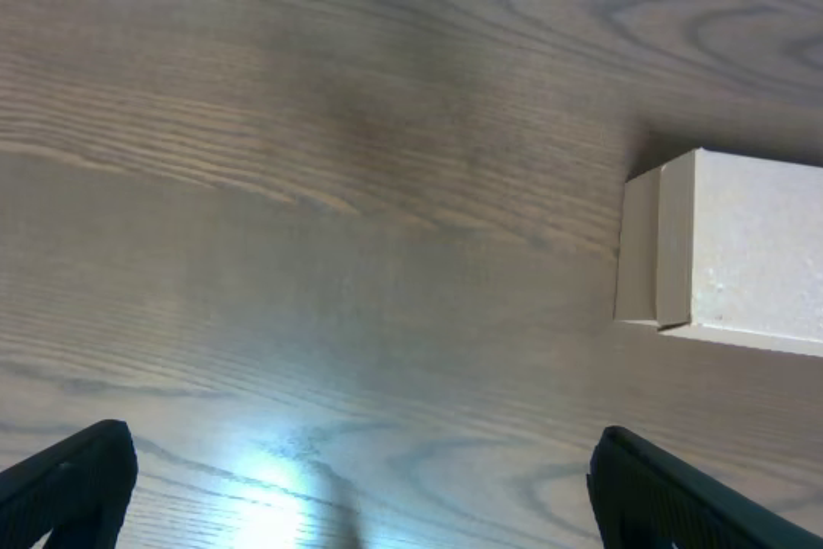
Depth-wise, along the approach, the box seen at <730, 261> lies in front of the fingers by 26 cm.
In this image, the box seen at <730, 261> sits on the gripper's right.
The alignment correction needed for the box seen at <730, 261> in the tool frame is 27 cm to the right and 8 cm down.
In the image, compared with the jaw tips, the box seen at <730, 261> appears higher.
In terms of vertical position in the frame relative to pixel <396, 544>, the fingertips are further up.
